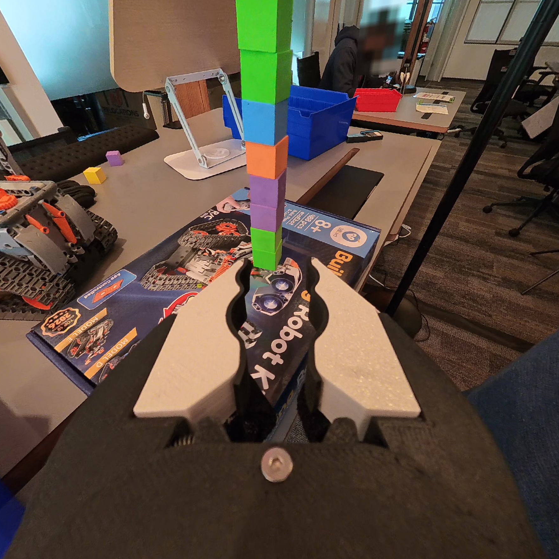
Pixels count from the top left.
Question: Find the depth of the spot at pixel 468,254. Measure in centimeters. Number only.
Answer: 205.6

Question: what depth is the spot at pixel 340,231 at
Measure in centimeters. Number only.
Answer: 33.0

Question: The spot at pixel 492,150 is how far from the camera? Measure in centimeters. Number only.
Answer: 365.1

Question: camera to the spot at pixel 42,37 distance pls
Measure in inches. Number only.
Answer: 62.8

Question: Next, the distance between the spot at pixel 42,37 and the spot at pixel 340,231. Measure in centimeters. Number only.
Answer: 243.4

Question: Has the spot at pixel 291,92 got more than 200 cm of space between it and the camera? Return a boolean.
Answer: false

